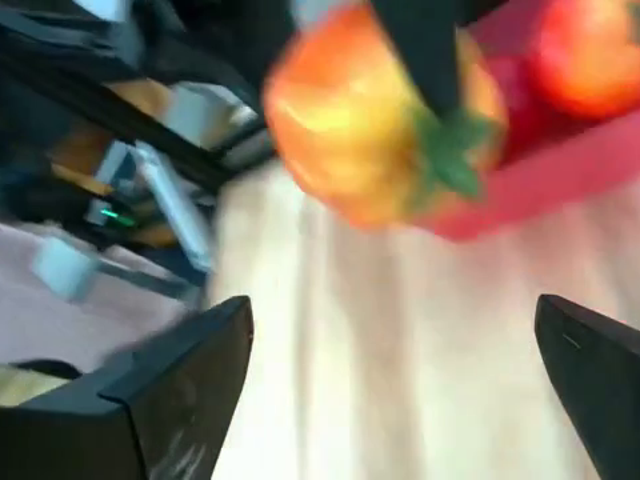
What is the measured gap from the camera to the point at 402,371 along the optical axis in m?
0.298

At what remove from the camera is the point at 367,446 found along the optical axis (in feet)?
0.958

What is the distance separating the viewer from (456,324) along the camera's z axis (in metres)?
0.285

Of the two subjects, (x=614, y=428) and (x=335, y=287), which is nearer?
(x=614, y=428)

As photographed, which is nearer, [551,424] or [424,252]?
[551,424]

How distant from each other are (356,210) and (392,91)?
42 millimetres

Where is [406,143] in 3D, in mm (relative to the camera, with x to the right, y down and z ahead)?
(26, -29, 128)

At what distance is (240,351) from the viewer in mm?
98

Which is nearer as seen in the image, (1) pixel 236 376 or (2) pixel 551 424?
(1) pixel 236 376

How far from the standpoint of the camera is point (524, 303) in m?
0.261

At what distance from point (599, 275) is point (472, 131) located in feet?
0.559

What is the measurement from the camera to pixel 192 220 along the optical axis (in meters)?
0.488

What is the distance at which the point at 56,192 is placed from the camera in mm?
650

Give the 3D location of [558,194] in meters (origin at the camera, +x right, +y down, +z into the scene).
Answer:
(0.151, -0.029, 0.261)

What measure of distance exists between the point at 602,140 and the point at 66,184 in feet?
2.252

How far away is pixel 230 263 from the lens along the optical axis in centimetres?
48.3

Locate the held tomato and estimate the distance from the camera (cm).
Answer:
(370, 114), 12.4 cm

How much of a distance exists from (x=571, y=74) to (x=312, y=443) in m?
0.302
